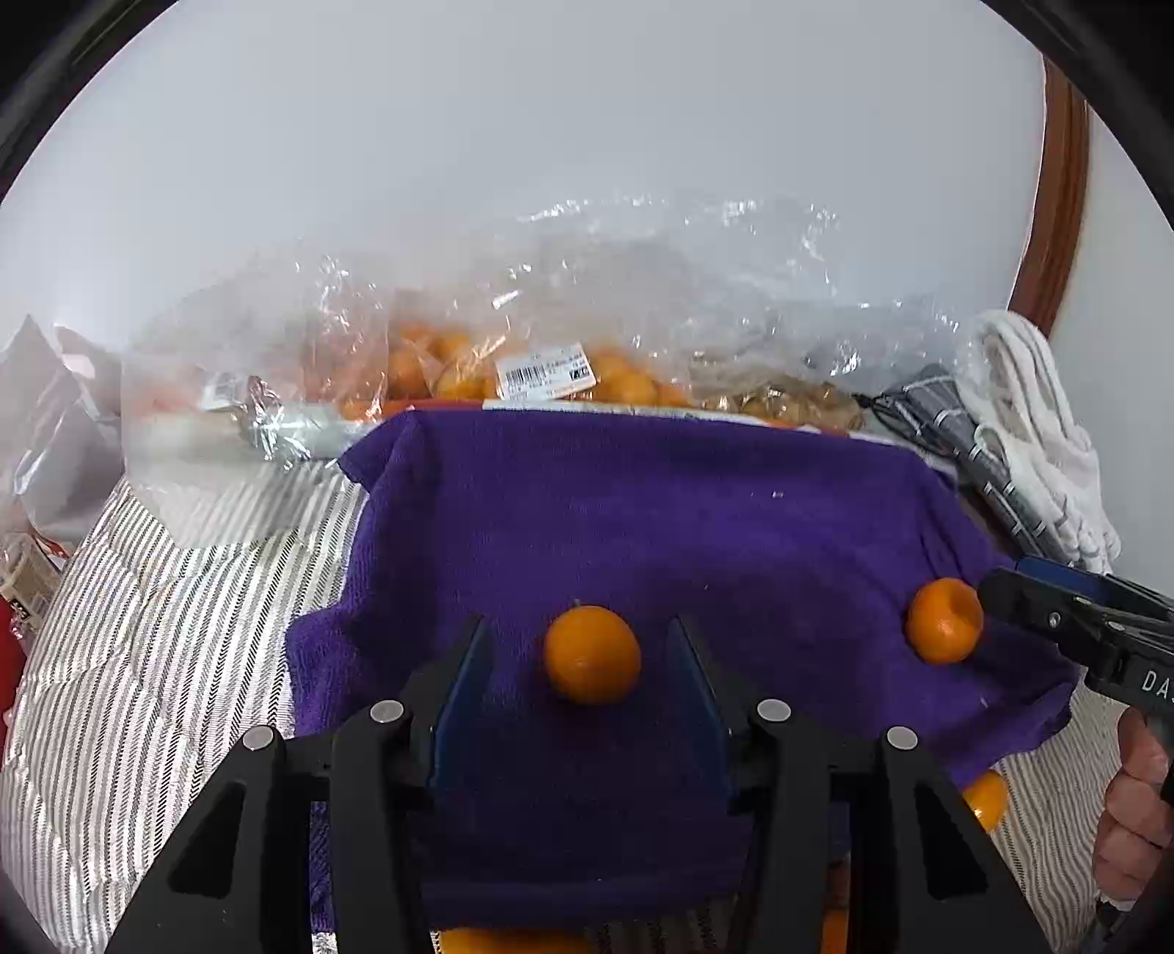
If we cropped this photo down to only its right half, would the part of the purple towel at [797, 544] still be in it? yes
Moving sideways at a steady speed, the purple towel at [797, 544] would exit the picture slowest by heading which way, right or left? left
